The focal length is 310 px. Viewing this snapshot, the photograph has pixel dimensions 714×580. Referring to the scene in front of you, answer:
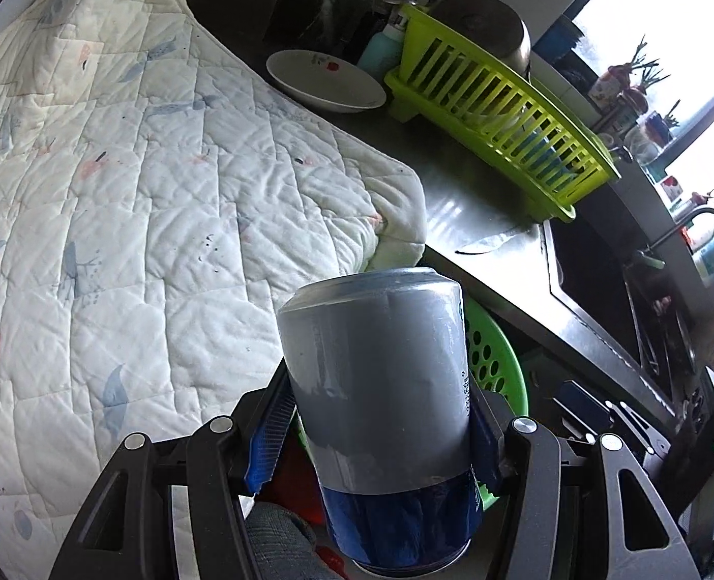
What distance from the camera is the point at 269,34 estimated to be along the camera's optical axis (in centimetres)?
42.7

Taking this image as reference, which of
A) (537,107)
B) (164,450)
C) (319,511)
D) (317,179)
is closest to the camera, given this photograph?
(164,450)

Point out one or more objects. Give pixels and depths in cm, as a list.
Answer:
- basket (493, 357): 36.3 cm

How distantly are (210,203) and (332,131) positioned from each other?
18.2 centimetres

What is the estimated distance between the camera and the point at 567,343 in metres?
0.369

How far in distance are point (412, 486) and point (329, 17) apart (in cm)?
67.9

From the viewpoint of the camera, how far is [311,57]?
404 millimetres

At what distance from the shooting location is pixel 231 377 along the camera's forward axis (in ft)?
0.602

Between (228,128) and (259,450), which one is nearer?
(259,450)

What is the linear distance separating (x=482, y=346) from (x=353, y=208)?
0.235m

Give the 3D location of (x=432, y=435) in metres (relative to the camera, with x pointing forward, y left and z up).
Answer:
(0.081, -0.021, -0.042)

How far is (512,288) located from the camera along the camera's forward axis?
1.190 feet

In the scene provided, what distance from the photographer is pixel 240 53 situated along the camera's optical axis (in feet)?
1.211

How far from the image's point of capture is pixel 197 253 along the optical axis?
209mm

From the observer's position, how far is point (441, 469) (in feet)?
0.265

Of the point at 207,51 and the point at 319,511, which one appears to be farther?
the point at 319,511

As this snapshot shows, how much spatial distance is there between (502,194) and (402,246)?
0.920 ft

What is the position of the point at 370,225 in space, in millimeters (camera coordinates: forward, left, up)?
(291, -12, 61)
